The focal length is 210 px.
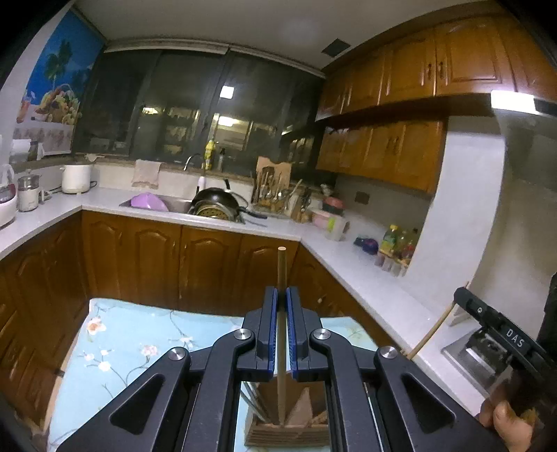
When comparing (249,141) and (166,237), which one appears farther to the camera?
(249,141)

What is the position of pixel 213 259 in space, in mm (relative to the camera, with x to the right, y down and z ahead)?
(-388, 129, 1209)

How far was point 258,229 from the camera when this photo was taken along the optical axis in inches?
49.11

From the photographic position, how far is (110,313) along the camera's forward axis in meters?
0.37

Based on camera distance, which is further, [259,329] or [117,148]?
[117,148]

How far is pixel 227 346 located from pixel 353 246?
1.41 m

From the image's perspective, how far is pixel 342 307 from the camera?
84.3 centimetres

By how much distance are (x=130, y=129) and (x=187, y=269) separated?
4.213 feet

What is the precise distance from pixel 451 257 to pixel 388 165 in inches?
23.26

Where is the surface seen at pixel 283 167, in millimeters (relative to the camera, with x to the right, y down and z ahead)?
(18, -505, 1524)

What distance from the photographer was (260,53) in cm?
136.5

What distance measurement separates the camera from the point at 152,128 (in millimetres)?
1365

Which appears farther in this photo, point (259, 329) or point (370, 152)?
point (370, 152)

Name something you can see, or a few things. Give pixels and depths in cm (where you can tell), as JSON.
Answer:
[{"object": "black wok", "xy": [216, 198], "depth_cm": 121.8}, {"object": "light-blue floral tablecloth", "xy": [139, 341], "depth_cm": 34.7}, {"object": "slatted brown wooden utensil holder", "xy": [296, 429]}, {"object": "purple plastic basin", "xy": [149, 202], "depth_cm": 114.0}, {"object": "pale stone countertop", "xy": [369, 275], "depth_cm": 93.3}]

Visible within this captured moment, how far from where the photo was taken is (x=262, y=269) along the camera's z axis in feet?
4.35

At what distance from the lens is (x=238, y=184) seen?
5.086ft

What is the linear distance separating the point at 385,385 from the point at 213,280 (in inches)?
51.28

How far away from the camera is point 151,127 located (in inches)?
53.53
